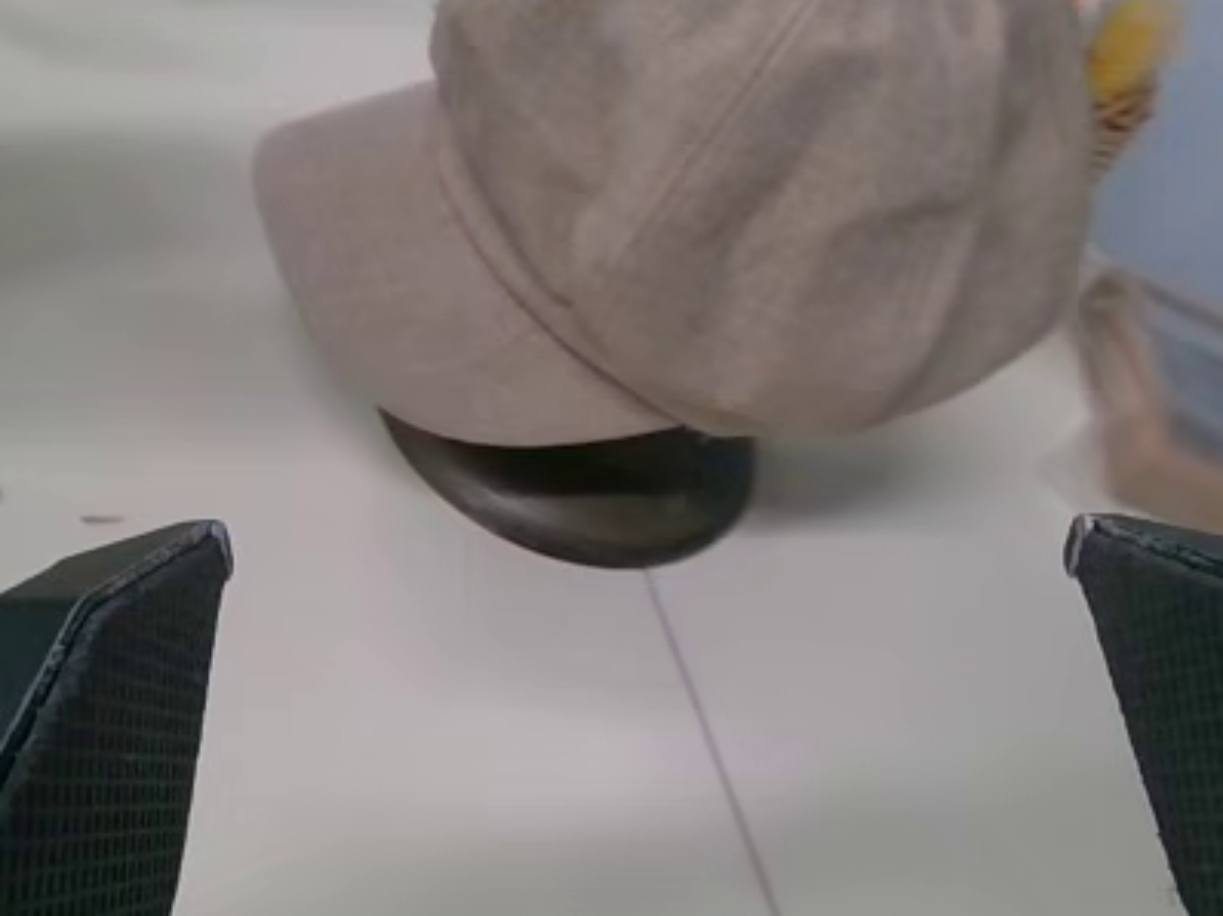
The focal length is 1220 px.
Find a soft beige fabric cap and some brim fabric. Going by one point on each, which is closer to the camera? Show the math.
Soft beige fabric cap: at (739, 167), depth ≈ 28.5 cm
Brim fabric: at (404, 305), depth ≈ 35.0 cm
Comparison: 28.5 < 35.0
Closer: soft beige fabric cap
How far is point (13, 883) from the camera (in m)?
0.06
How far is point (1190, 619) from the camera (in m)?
0.09
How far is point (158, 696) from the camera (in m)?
0.09
